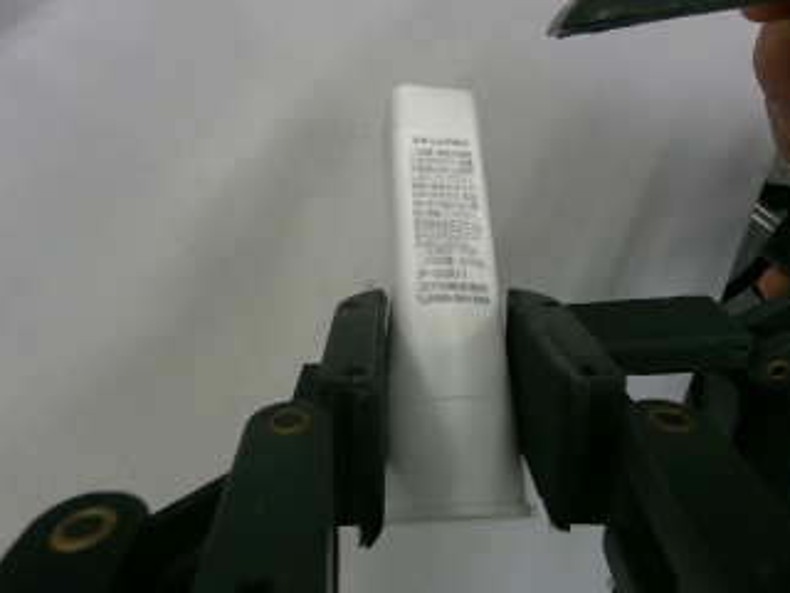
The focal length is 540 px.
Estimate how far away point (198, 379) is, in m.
0.156
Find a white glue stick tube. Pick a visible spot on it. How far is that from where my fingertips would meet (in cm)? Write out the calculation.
Where the fingertips would meet: at (450, 327), depth ≈ 11.2 cm
White glue stick tube: at (455, 468), depth ≈ 7.7 cm
Ahead = object depth - fingertip depth = 7.7 - 11.2 = -3.5 cm
Right of the fingertips ≈ -0.3 cm
Down from the fingertips ≈ 1.8 cm
Straight-line distance = sqrt(ahead^2 + right^2 + down^2) = sqrt((-3.5)^2 + (-0.3)^2 + 1.8^2) = 3.9 cm
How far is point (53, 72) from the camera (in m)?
0.170
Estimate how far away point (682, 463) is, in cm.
5.5
